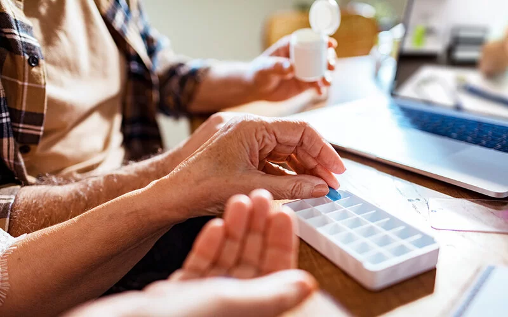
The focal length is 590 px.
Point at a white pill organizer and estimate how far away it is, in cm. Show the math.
Position in the image: (365, 239)
Edge pixels: (285, 205), (432, 268)
Size in the image = sqrt((432 - 285)**2 + (268 - 205)**2) = 160 px
Actual size ~ 12.5 cm
Depth = focal length * actual size / size in the image = 590 * 12.5 / 160 = 46.1 cm
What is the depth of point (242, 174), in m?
0.527
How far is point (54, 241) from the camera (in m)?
0.545
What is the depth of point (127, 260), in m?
0.577
